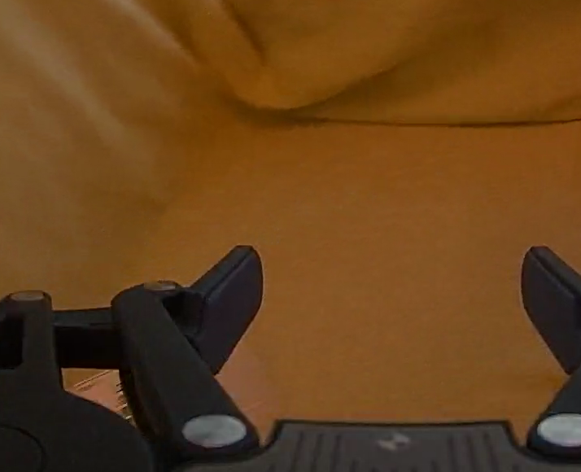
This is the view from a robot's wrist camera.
- Could you estimate how far pixel 580,233 is from the camera?
- About 0.396 m.
- Now determine: pixel 479,148 or pixel 360,302, which is farther from the camera?
- Pixel 479,148.
- What's the camera's distance to pixel 188,233?
- About 0.522 m.
- What's the z-distance of pixel 147,11 from the camera?
- About 0.489 m.
